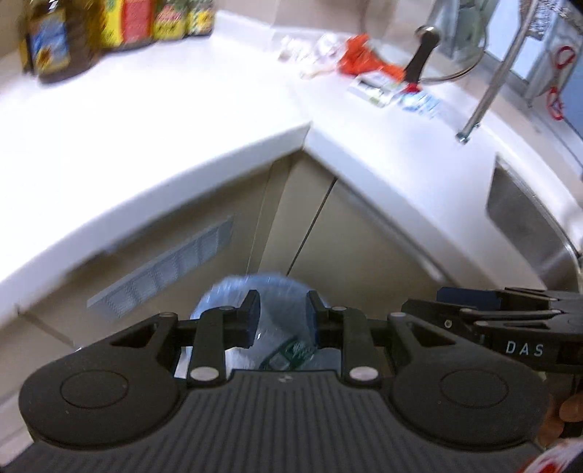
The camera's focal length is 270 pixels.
Q: Depth estimate for the black handle at 422,54, please. (in meters)
A: About 0.480 metres
Q: What's the as-the-crow-flies distance from the blue-white packet at 422,102 to the metal rack leg at 488,91 (meters)?
A: About 0.138 metres
Q: between the pale blue liner at 280,291 and the spot at 149,306 which is further from camera
A: The pale blue liner at 280,291
Q: closer one? the orange wrapper at 360,58 / the white counter at 182,108
A: The white counter
Q: Distance to the metal rack leg at 488,91 exceeds distance to the spot at 164,221 by how much (meters)?
A: About 0.068 metres
